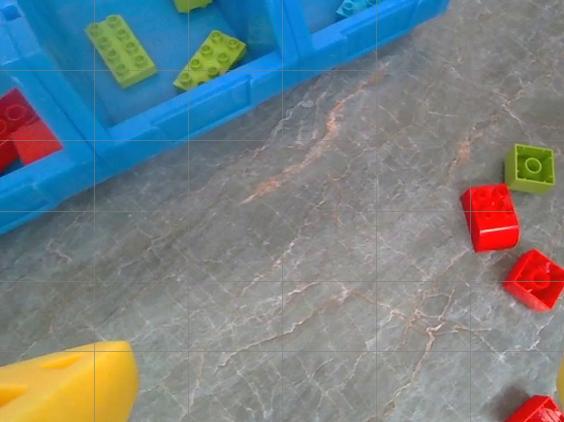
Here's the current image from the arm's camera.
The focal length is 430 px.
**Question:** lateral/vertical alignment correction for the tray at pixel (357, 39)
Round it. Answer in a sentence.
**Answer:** Shift 1 cm right and 4 cm up.

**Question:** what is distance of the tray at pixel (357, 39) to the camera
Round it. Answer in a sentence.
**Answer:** That's 34 cm.

